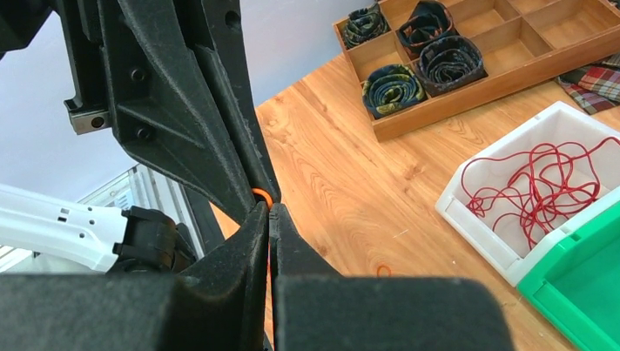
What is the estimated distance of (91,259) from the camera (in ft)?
1.302

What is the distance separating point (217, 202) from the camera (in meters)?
0.156

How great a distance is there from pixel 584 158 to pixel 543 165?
4.3 cm

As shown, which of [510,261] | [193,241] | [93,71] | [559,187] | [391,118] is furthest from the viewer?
[193,241]

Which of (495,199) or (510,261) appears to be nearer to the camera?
(510,261)

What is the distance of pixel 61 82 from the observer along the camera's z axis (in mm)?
581

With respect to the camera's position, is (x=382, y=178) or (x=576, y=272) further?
(x=382, y=178)

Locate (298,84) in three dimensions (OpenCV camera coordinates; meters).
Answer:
(-0.024, -0.181, 0.736)

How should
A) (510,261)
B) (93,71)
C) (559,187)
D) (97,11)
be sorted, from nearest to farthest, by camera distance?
(97,11) < (93,71) < (510,261) < (559,187)

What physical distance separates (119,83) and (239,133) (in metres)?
0.057

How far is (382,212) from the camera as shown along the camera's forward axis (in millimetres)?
519

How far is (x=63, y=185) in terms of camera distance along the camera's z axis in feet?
2.273

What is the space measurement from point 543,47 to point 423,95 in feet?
0.574

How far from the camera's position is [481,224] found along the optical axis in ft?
1.387

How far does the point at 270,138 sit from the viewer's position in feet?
2.201

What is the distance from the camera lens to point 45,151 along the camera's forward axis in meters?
0.636

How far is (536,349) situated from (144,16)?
44.0 centimetres

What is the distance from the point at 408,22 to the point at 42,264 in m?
0.766

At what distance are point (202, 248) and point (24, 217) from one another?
0.259m

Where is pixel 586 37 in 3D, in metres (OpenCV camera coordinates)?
(0.396, -0.199, 0.551)

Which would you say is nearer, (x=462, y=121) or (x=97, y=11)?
(x=97, y=11)

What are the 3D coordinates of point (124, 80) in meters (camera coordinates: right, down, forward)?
(-0.079, -0.041, 0.153)

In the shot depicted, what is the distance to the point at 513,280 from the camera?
0.392 metres
